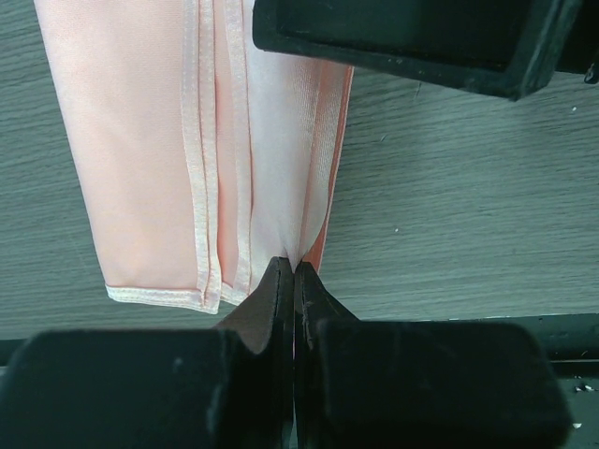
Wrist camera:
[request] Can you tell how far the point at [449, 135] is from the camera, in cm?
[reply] 17.1 cm
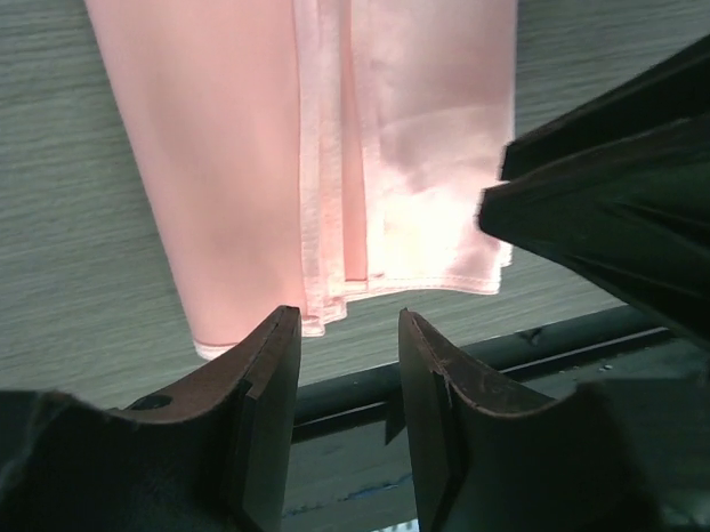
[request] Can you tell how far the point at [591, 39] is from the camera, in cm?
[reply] 19.9 cm
